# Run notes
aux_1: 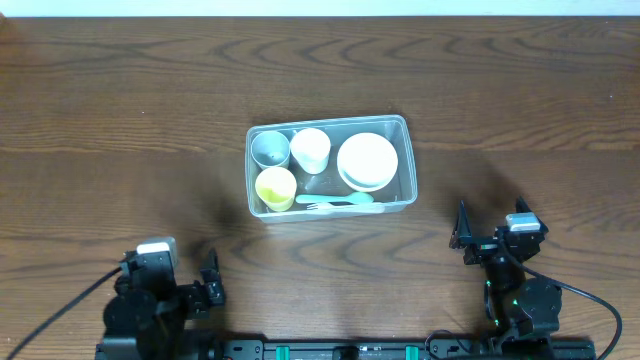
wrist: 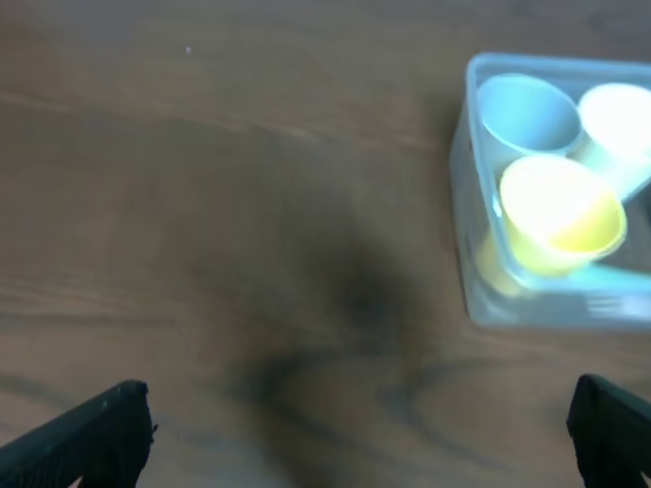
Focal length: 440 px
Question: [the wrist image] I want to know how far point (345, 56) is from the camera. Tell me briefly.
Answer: The z-distance from the camera to point (345, 56) is 0.457 metres.

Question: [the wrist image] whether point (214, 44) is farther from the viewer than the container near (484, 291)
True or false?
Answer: true

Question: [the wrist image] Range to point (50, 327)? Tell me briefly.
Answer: The camera's distance to point (50, 327) comes out to 0.307 metres.

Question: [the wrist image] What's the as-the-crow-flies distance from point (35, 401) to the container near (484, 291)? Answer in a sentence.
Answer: The distance of point (35, 401) from the container near (484, 291) is about 0.291 metres.

